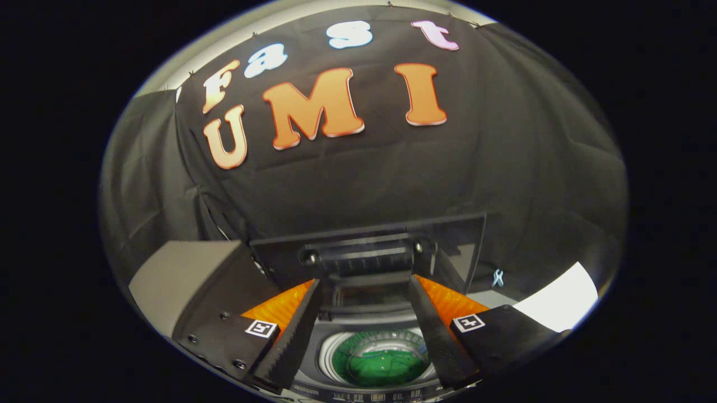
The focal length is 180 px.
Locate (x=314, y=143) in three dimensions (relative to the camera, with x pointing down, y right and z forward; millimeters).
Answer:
(-313, -202, 692)

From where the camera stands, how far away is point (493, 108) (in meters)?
0.532

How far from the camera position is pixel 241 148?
28.05 inches

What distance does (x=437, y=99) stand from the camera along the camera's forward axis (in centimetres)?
55.6

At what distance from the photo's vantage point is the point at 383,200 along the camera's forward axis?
0.806m

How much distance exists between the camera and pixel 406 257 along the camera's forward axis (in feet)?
0.816

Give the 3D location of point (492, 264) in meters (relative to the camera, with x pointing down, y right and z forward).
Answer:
(0.425, 0.866, 0.957)

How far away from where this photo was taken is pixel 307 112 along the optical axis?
2.035 ft

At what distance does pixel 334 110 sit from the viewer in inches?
24.15

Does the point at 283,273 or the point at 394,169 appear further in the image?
the point at 394,169

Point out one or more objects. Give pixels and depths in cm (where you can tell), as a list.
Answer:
- grey box-like block [179,274]
- lid [370,249]: 25.2 cm
- small top-loading washing machine [313,358]
- green garment [386,365]

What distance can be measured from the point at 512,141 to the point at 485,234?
0.589 m

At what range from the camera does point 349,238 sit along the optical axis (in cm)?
25.9

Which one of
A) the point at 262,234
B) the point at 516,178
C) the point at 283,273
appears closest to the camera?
the point at 283,273

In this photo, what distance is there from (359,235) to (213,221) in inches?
46.47

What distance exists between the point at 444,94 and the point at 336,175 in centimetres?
61.0

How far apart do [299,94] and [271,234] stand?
0.885 m

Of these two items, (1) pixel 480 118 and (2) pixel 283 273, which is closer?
(2) pixel 283 273
